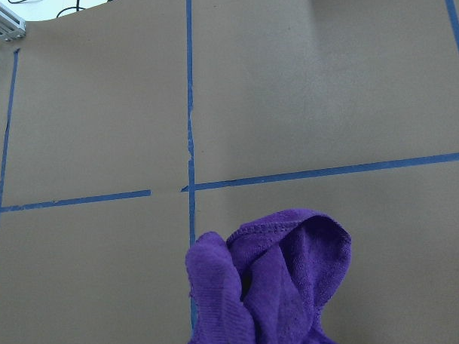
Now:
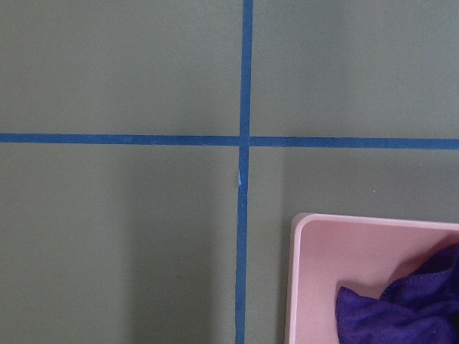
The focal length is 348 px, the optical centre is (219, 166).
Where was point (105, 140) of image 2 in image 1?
[366, 168]
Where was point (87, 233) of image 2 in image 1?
[365, 242]
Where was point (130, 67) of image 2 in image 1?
[377, 112]
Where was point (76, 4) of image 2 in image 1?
[325, 78]
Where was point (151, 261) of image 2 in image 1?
[428, 260]
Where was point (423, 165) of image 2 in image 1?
out of view
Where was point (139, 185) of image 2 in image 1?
[403, 198]
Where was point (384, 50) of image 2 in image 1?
out of view
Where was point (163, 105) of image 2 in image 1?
[410, 135]
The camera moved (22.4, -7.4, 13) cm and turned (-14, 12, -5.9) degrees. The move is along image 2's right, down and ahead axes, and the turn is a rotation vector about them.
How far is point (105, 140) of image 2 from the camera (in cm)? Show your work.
Match in image 1: (366, 168)
Lens distortion: small
Corrected for the turn = (366, 168) rotated by (14, -12, 5.9) degrees = (292, 95)
Parallax in x = 292 − 105 = 187 px
Pixels from centre = 292 − 219 = 73 px
Depth = (focal length × move right − pixels from centre × move ahead) ÷ parallax = (348 × 22.4 − 73 × 13) ÷ 187 = (7795.2 − 949) ÷ 187 = 6846.2 ÷ 187 = 36.6 cm
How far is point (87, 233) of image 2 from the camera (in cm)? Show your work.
Match in image 1: (365, 242)
Lens distortion: small
Corrected for the turn = (365, 242) rotated by (14, -12, 5.9) degrees = (279, 163)
Parallax in x = 279 − 87 = 192 px
Pixels from centre = 279 − 219 = 60 px
Depth = (focal length × move right − pixels from centre × move ahead) ÷ parallax = (348 × 22.4 − 60 × 13) ÷ 192 = (7795.2 − 780) ÷ 192 = 7015.2 ÷ 192 = 36.5 cm
